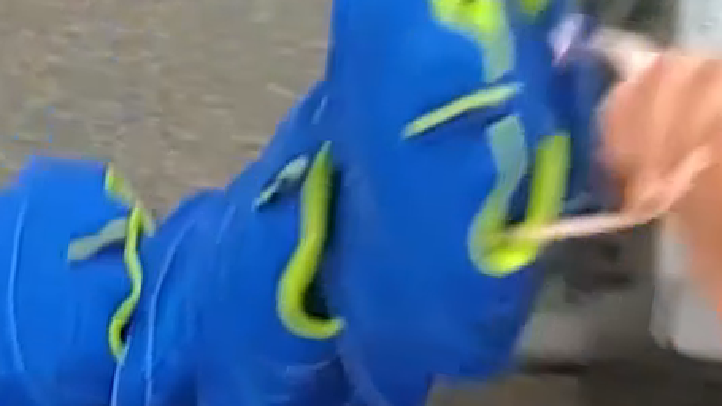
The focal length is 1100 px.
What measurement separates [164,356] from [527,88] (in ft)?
0.655

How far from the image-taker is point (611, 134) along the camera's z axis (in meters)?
0.340

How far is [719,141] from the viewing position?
0.995ft

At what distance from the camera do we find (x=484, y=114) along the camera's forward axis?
0.346 meters

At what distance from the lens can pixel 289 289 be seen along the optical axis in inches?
15.86

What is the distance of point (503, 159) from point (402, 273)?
0.055 m

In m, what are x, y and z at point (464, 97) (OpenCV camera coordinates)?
(0.031, -0.032, 0.347)

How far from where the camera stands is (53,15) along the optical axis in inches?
56.36

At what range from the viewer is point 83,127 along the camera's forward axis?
1407mm

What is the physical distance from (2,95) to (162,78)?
0.223 meters

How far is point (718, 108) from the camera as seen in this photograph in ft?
0.995

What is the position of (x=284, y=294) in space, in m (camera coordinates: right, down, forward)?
(-0.028, 0.034, 0.404)

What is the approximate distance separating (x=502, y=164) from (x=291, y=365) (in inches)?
4.78

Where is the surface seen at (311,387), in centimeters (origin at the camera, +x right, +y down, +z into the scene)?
(-1.9, 7.2, 42.3)

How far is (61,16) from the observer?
143.0cm

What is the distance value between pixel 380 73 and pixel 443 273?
0.071m

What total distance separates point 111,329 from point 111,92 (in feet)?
3.217

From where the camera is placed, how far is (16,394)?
1.596ft
